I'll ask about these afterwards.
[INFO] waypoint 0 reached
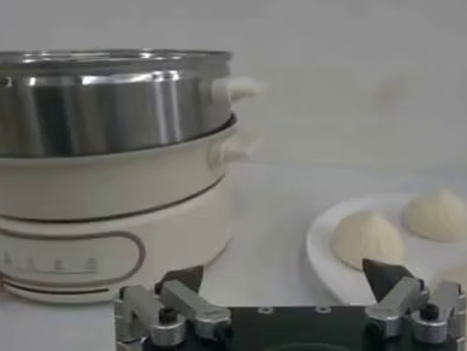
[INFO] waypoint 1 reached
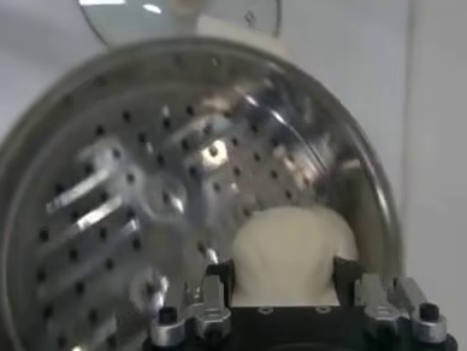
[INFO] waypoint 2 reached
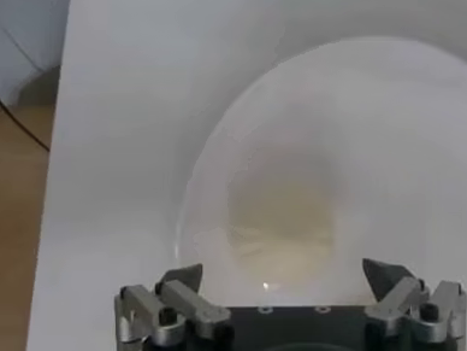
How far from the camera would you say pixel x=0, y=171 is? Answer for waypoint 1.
24.0 centimeters

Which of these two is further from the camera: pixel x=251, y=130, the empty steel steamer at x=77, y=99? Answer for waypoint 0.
Pixel x=251, y=130

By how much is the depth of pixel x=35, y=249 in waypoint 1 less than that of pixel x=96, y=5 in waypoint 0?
49.3 centimeters

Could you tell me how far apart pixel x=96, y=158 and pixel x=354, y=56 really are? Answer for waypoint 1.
45.9 centimeters

